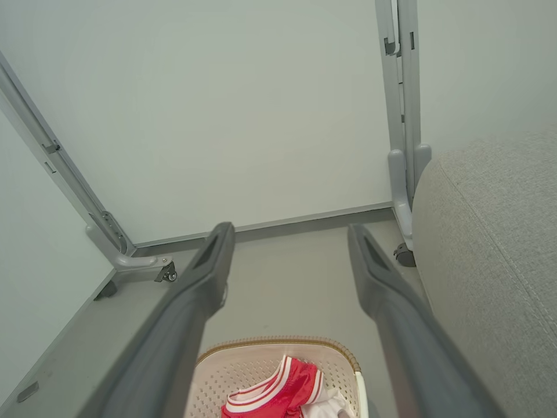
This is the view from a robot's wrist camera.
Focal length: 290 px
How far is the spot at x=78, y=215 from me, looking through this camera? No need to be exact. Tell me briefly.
The camera depth at the spot at x=78, y=215 is 85 centimetres.
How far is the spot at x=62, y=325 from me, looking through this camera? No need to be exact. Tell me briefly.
The camera depth at the spot at x=62, y=325 is 76 centimetres.
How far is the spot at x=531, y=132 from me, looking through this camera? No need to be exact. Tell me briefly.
The camera depth at the spot at x=531, y=132 is 40 centimetres.
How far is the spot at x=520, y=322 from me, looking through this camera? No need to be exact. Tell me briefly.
The camera depth at the spot at x=520, y=322 is 24 centimetres.
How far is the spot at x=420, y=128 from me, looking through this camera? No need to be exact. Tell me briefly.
The camera depth at the spot at x=420, y=128 is 71 centimetres.
